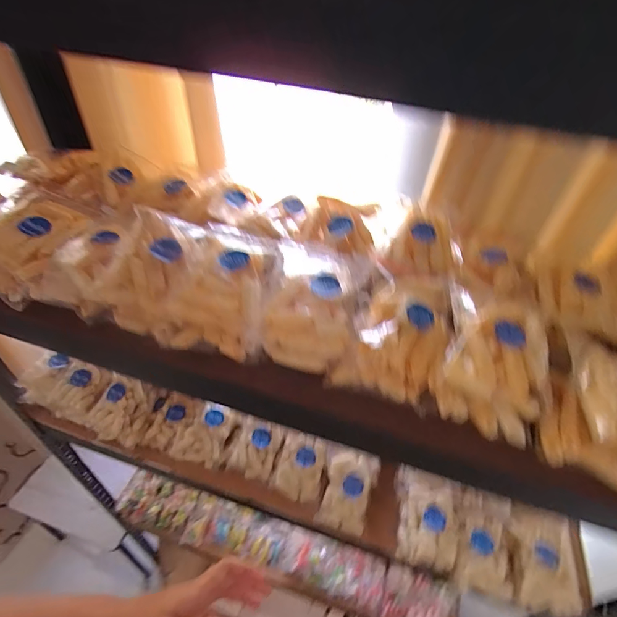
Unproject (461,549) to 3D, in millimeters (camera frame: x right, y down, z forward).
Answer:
(208, 329, 516)

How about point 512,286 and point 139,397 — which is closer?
point 512,286

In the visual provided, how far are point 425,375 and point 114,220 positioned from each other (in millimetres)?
395

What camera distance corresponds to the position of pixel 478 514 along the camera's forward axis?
1.786ft

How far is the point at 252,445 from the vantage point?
0.58 m

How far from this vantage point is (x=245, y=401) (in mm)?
386

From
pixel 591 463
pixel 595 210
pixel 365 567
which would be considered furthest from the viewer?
pixel 365 567

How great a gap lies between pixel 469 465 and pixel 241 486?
0.38m

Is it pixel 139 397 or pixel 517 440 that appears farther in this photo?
pixel 139 397

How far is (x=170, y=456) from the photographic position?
0.60 meters

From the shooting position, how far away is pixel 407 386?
333mm

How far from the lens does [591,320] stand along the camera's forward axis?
0.40 meters

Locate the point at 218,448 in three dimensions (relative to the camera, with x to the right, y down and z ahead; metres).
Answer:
(-0.139, 0.216, 0.585)

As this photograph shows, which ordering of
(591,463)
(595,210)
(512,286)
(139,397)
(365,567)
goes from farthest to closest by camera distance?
(365,567) > (139,397) > (595,210) > (512,286) > (591,463)

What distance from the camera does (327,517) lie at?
0.55 meters

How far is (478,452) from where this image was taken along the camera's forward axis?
33.3 cm

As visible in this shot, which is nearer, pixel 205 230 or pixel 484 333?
pixel 484 333

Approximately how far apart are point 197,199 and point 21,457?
2166 millimetres

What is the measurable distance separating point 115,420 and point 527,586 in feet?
2.03

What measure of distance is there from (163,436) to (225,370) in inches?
12.38

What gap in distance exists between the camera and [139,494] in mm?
1069

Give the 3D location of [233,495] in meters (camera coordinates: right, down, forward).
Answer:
(-0.122, 0.301, 0.611)

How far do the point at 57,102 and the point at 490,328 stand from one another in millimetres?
656
